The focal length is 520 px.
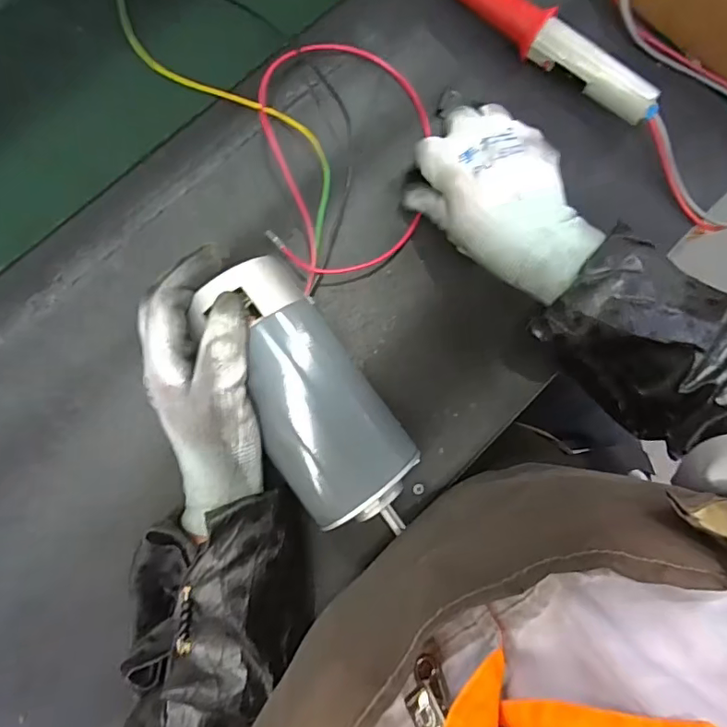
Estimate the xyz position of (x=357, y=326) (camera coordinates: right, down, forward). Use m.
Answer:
(-0.004, -0.030, 0.399)

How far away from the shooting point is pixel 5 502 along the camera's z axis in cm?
37.7

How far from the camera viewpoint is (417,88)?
1.357ft

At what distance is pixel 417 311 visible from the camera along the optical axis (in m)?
0.404

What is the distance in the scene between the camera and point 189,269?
12.33 inches

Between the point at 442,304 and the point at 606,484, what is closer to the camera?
the point at 606,484

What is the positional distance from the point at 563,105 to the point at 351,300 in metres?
0.241

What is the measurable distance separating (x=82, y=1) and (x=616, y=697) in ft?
1.837

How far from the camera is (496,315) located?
398 mm

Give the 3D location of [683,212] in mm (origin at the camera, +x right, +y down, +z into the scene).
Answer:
(267, -126, 411)

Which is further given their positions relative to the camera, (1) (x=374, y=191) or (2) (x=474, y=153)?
(1) (x=374, y=191)

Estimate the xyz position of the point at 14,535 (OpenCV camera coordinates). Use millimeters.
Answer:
(-238, 116, 376)

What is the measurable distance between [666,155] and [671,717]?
0.395 m

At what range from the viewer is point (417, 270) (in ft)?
1.326

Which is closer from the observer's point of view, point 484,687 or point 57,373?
point 484,687

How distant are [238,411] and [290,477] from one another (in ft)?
0.212

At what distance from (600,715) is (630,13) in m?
0.487

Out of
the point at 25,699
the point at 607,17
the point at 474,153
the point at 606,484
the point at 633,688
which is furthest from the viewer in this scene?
the point at 607,17

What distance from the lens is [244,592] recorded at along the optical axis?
317 mm

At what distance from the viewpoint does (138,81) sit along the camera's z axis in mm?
404

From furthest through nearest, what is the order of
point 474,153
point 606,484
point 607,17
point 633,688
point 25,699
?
point 607,17, point 25,699, point 474,153, point 606,484, point 633,688

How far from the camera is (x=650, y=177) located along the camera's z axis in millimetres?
408

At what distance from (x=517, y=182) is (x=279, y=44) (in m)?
0.241
